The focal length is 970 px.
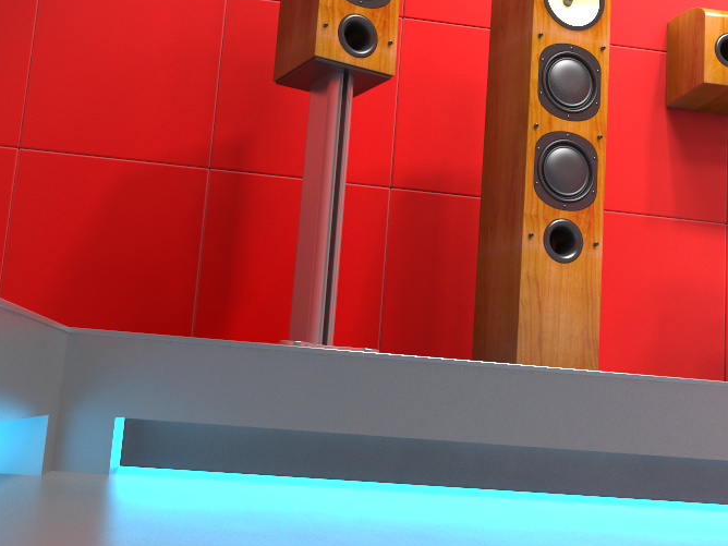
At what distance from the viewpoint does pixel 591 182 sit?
2195 mm

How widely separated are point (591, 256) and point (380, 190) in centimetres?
71

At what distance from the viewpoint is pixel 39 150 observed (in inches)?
100

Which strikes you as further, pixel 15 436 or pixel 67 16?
pixel 67 16

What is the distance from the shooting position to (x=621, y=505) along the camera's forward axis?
1.89m

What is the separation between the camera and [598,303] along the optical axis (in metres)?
2.17

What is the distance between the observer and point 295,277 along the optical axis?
2.19 meters

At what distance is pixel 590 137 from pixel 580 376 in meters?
0.62

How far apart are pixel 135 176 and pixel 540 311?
3.76 ft

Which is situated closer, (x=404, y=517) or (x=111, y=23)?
(x=404, y=517)

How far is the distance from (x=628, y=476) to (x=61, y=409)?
3.84 feet

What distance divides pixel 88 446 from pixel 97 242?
0.93 meters

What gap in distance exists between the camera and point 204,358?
1771mm

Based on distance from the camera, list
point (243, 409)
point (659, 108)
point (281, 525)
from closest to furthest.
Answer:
1. point (281, 525)
2. point (243, 409)
3. point (659, 108)

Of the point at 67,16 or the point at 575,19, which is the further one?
the point at 67,16

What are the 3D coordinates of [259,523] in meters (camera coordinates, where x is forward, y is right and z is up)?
(1.23, -0.13, -0.32)

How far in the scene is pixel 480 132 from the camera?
274cm

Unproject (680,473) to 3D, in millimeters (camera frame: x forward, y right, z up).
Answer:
(2094, 681, -431)

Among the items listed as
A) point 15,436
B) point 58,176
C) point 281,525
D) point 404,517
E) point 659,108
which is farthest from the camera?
point 659,108

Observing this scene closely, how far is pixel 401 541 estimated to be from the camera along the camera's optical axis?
3.84 feet

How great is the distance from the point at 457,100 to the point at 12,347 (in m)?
1.74

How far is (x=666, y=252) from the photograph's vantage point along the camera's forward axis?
278 centimetres

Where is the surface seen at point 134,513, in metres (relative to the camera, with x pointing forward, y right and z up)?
(1.23, -0.29, -0.30)
